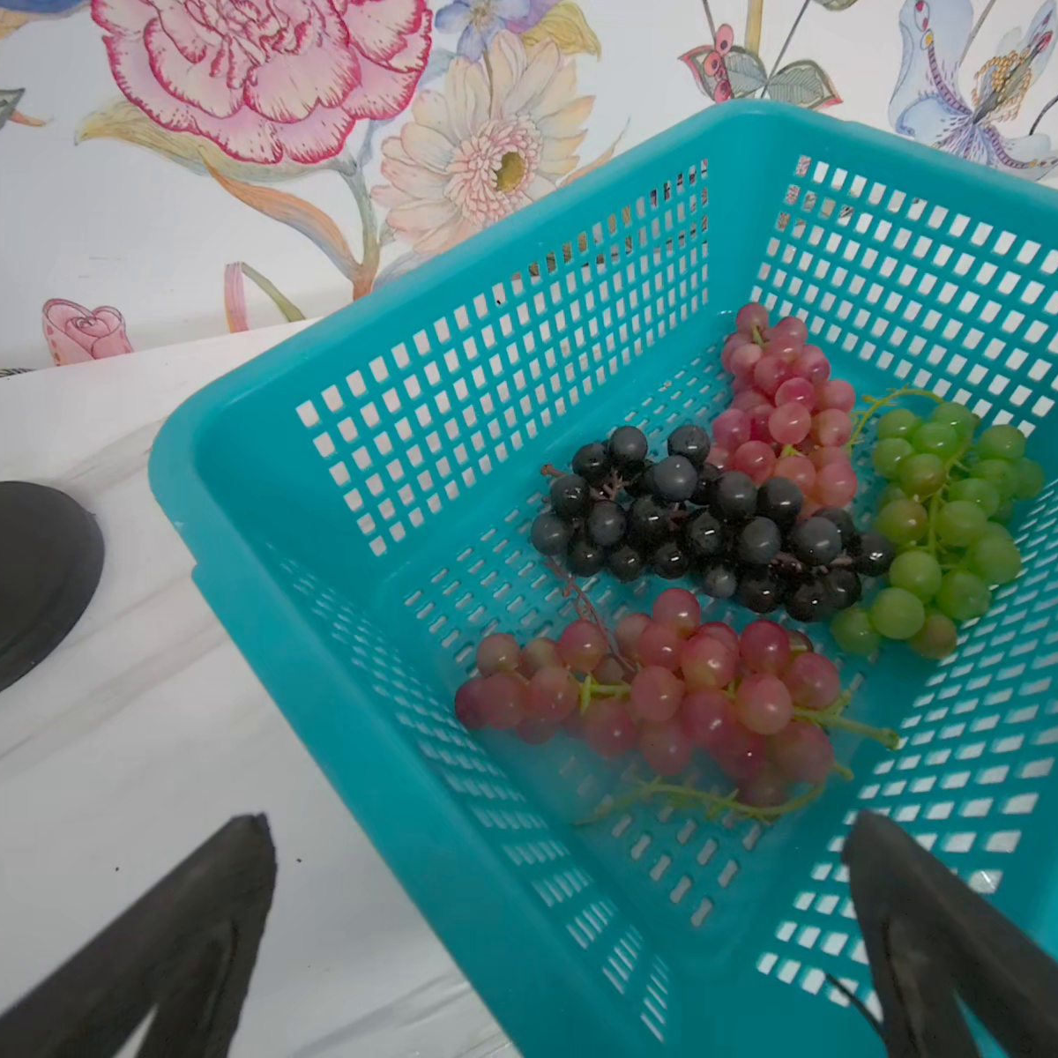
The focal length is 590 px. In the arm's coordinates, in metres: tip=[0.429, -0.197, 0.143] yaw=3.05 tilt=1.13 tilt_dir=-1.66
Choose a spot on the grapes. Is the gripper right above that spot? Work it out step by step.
Grapes: at (730, 568)
Going straight down, the gripper lands at: (563, 935)
Error right in the picture: about 0.071 m
Error up in the picture: about 0.118 m
Picture right, in the arm's axes = (cos(yaw), sin(yaw)) = (cos(3.05), sin(3.05)) = (-0.996, 0.091)
Picture up, in the arm's axes = (-sin(yaw), cos(yaw)) = (-0.091, -0.996)
Move = error right * picture right + error up * picture up = 0.071 * (-0.996, 0.091) + 0.118 * (-0.091, -0.996) = (-0.081, -0.111) m
Target = tip + move = (0.429, -0.197) + (-0.081, -0.111) = (0.348, -0.308) m
Length of the move = sqrt((-0.081)^2 + (-0.111)^2) = 0.137 m
Lined up (within 0.02 m)? 0.137 >= 0.02, so no
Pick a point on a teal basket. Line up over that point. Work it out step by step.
Teal basket: at (271, 585)
Going straight down, the gripper lands at: (563, 935)
Error right in the picture: about -0.076 m
Error up in the picture: about 0.064 m
Picture right, in the arm's axes = (cos(yaw), sin(yaw)) = (cos(3.05), sin(3.05)) = (-0.996, 0.091)
Picture up, in the arm's axes = (-sin(yaw), cos(yaw)) = (-0.091, -0.996)
Move = error right * picture right + error up * picture up = -0.076 * (-0.996, 0.091) + 0.064 * (-0.091, -0.996) = (0.070, -0.071) m
Target = tip + move = (0.429, -0.197) + (0.070, -0.071) = (0.499, -0.268) m
Length of the move = sqrt(0.070^2 + (-0.071)^2) = 0.100 m
Lined up before moving (within 0.02 m)? 0.100 >= 0.02, so no
